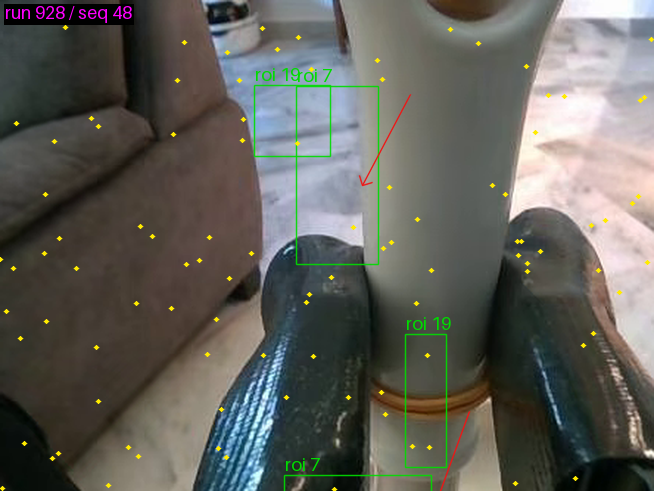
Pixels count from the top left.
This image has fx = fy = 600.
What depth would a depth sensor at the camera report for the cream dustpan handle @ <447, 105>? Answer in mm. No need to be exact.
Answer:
65 millimetres
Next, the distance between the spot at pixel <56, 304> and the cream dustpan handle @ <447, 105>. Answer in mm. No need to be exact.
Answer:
909 millimetres
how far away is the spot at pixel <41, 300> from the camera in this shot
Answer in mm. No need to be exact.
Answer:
869 millimetres
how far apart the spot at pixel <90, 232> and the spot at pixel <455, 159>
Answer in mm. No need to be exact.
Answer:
899 millimetres
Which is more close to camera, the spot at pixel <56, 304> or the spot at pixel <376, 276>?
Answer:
the spot at pixel <376, 276>
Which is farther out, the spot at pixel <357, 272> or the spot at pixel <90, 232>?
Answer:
the spot at pixel <90, 232>
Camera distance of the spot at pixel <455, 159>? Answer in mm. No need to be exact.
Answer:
70 millimetres
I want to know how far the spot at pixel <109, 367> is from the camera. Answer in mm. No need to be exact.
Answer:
973 millimetres
